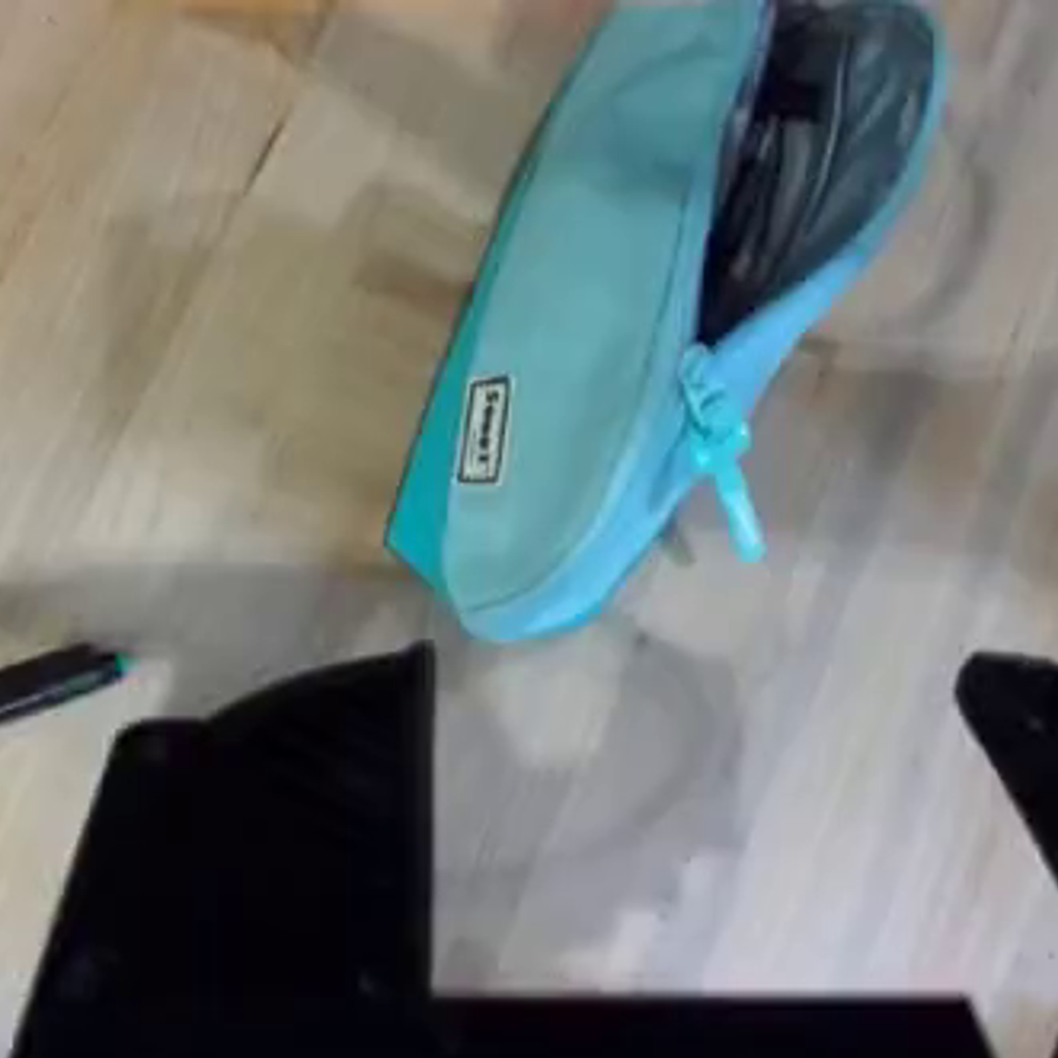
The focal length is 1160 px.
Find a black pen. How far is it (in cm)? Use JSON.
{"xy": [23, 688], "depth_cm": 36.2}
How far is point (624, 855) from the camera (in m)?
0.392
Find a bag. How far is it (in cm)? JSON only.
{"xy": [720, 171], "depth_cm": 33.5}
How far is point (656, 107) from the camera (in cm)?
33.9
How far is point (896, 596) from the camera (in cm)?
41.5
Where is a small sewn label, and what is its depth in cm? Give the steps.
Pixel: (487, 410)
Edges: (478, 485), (492, 377)
Apparent size = √((492 - 478)² + (485 - 377)²) = 109 px
Physical size ≈ 3.3 cm
Depth = focal length · physical size / apparent size = 1160 · 3.3 / 109 = 35.1 cm
